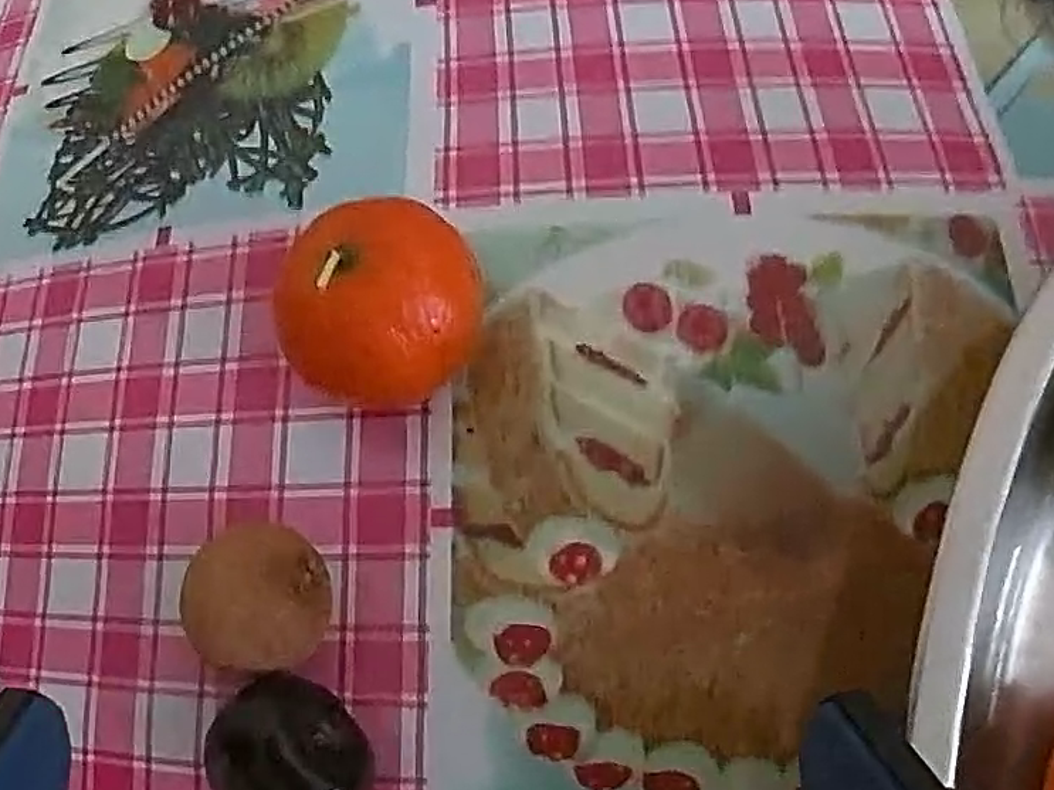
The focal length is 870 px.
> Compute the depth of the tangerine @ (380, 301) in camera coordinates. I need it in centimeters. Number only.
14
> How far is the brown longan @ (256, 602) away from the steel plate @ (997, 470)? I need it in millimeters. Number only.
117
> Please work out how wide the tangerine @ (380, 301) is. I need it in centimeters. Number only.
4
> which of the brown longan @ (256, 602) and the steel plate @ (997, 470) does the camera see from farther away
brown longan
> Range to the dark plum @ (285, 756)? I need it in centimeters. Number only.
13
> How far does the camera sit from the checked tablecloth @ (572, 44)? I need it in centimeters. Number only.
18
